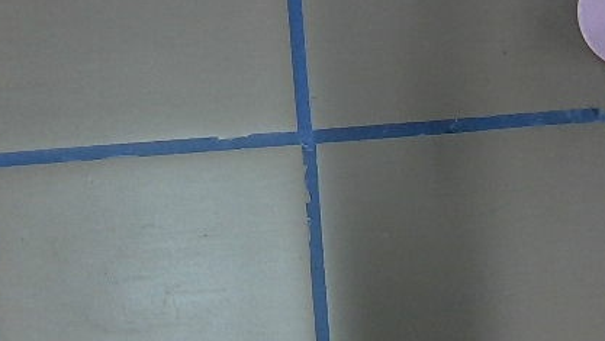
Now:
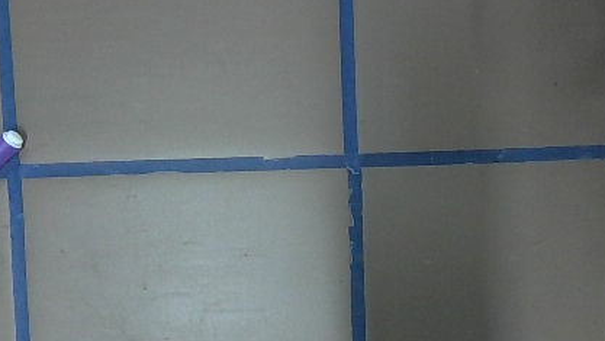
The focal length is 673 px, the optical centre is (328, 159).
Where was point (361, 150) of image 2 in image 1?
[315, 126]
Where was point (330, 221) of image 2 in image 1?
[287, 198]
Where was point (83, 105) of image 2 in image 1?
[37, 93]
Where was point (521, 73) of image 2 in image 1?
[470, 43]
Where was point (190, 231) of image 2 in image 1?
[149, 214]
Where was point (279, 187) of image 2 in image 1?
[235, 167]
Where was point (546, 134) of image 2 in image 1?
[497, 102]
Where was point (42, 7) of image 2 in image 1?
out of view
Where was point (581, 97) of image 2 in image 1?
[530, 65]
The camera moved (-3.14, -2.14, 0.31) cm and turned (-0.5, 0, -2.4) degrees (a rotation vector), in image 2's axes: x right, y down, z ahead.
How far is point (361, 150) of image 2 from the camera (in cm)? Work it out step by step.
In image 1: (315, 126)
Lens distortion: small
With the camera's turn undone = (315, 126) rotated by (0.5, 0, 2.4) degrees = (317, 120)
Disparity in x = 317 - 361 = -44 px
Pixels from centre = 317 - 328 = -11 px
Depth = (focal length × move right - pixels from centre × move ahead) / disparity = (673 × (-3.14) - (-11) × 0.31) / (-44) = (-2113.22 - (-3.41)) / (-44) = -2109.81 / (-44) = 48.0 cm
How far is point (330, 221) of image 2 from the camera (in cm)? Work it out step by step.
In image 1: (287, 198)
Lens distortion: small
With the camera's turn undone = (287, 198) rotated by (0.5, 0, 2.4) degrees = (286, 190)
Disparity in x = 286 - 330 = -44 px
Pixels from centre = 286 - 328 = -42 px
Depth = (focal length × move right - pixels from centre × move ahead) / disparity = (673 × (-3.14) - (-42) × 0.31) / (-44) = (-2113.22 - (-13.02)) / (-44) = -2100.2 / (-44) = 47.7 cm
